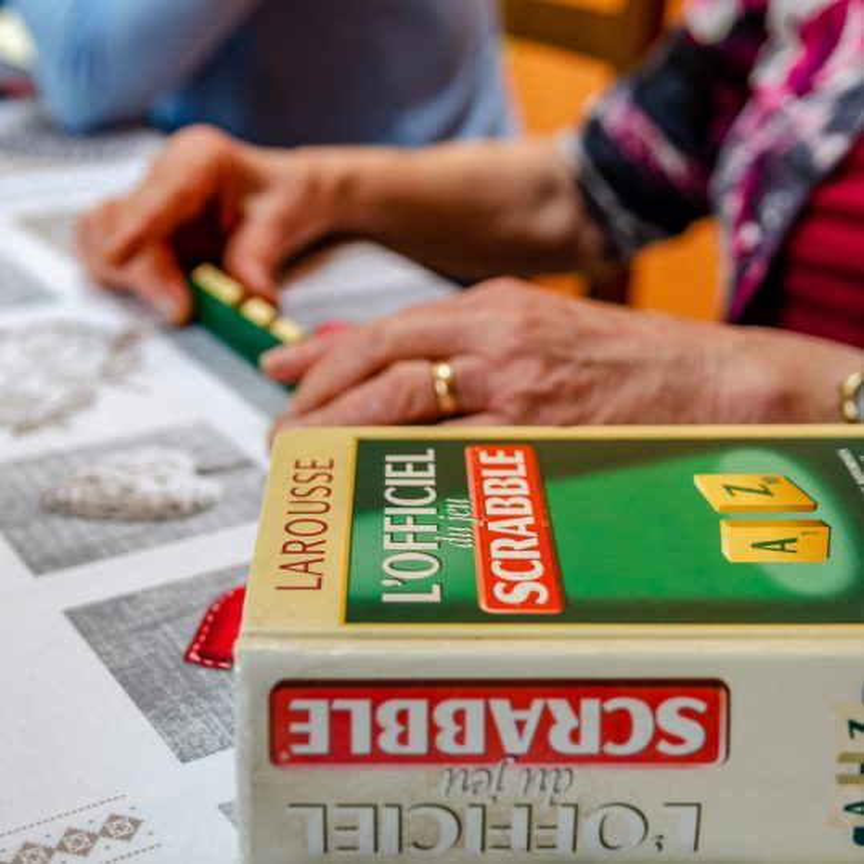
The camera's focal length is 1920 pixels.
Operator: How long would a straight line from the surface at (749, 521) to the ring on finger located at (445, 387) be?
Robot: About 0.183 meters
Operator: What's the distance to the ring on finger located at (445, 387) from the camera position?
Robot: About 0.671 meters
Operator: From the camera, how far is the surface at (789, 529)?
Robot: About 0.510 meters
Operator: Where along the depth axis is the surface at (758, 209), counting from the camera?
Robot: About 0.856 meters
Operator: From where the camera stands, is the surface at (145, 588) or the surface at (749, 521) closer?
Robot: The surface at (749, 521)
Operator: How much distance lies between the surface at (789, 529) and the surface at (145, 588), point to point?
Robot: About 0.217 meters
